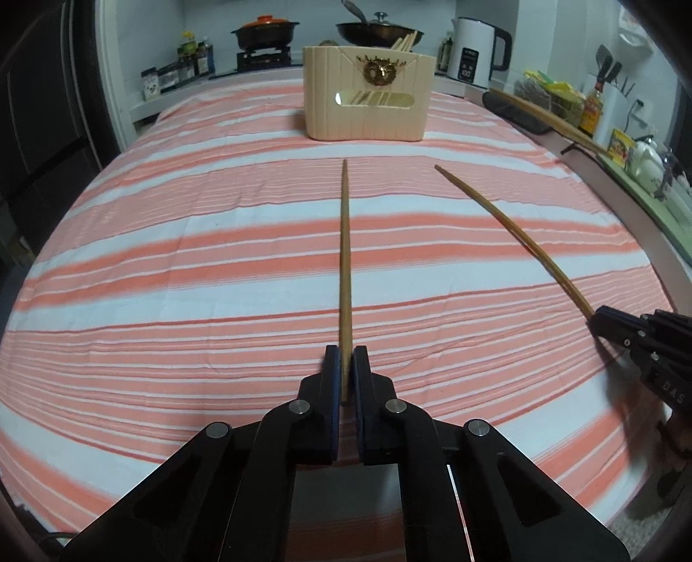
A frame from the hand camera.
- If you measured from the camera, how much farther would the cream utensil holder at <368, 103> be than the striped tablecloth at <172, 281>? (Unit: cm)
- 10.9 cm.
- Which object lies further away from the lens, the spot at pixel <153, 295> or the spot at pixel <352, 137>?
- The spot at pixel <352, 137>.
- The cream utensil holder at <368, 103> to the striped tablecloth at <172, 281>, how far? (Unit: cm)
- 28.5 cm.
